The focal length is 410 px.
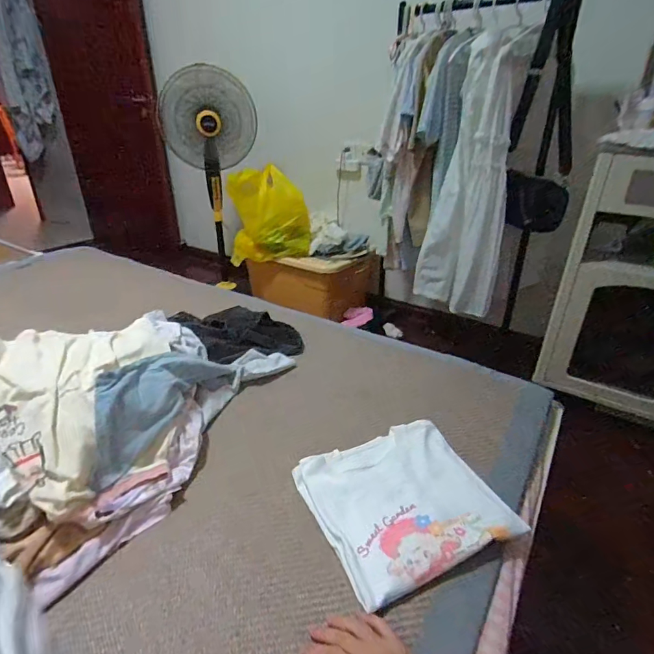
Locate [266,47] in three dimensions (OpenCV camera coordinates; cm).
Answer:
(-29.3, -136.5, 200.9)

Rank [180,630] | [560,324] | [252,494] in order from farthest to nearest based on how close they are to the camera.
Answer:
[560,324], [252,494], [180,630]

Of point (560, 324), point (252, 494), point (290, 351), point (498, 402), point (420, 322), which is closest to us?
point (252, 494)

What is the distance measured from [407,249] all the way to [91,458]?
1376 millimetres

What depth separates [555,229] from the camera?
147.9 cm

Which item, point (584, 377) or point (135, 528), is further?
point (584, 377)

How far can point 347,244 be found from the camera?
82.21 inches

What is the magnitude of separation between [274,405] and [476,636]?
1.659 ft

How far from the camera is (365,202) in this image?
2.138m

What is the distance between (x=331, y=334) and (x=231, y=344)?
26.3cm

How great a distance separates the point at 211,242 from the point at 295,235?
2.682 feet

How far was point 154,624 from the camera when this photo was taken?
48.5 centimetres

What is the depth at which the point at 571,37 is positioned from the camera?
4.487ft

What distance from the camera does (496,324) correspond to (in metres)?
1.622

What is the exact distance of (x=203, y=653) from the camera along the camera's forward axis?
458 mm

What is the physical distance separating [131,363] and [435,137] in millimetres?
1290

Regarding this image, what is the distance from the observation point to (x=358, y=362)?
0.981 metres

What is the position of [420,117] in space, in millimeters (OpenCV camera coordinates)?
(329, -742, 1457)

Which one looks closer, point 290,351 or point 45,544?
point 45,544

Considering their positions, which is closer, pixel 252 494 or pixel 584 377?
pixel 252 494

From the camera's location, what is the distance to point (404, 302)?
1966 mm

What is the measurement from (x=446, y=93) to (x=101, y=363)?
1.384m

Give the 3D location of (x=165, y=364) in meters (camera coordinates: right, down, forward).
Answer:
(-0.287, 0.067, 0.733)
